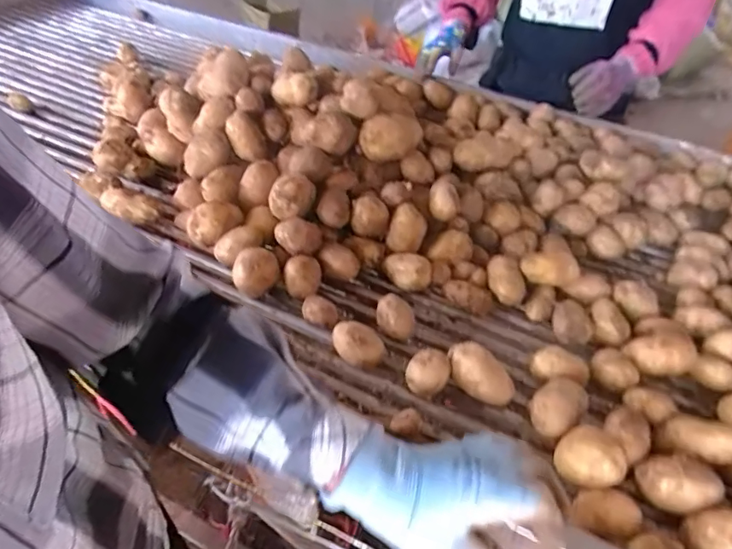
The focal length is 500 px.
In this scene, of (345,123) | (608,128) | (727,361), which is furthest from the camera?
(608,128)

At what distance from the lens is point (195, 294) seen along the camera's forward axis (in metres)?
0.377

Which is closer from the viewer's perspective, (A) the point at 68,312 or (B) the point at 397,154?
(A) the point at 68,312

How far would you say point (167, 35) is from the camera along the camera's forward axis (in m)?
1.380

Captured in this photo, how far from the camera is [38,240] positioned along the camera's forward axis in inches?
10.52

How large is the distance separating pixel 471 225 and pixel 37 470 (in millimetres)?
684

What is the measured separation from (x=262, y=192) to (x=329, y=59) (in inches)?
25.29

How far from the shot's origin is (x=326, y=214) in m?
0.712

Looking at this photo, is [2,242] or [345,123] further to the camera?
[345,123]

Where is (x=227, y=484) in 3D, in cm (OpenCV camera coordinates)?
(-19.2, 29.1, 68.8)

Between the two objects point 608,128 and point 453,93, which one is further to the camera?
point 453,93

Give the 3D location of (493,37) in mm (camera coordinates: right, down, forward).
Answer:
(667, -1243, 2603)

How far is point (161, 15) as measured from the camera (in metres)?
1.418

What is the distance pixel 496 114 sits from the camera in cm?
114.9

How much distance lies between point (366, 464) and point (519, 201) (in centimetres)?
61.3

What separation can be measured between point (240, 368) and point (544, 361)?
39.2cm

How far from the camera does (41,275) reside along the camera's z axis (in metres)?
0.271

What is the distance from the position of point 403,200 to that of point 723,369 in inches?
18.20

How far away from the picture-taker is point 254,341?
14.27 inches

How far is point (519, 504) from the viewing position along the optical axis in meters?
0.315

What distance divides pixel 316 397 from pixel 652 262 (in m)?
0.717

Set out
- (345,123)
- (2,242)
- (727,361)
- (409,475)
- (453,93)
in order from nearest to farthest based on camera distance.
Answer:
1. (2,242)
2. (409,475)
3. (727,361)
4. (345,123)
5. (453,93)

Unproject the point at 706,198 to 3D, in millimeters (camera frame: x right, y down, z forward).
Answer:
(622, -139, 908)
